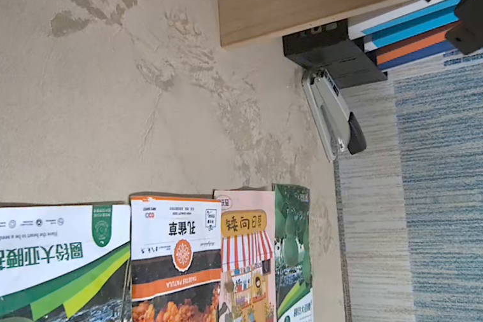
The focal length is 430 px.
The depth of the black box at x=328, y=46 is 56.3 cm.
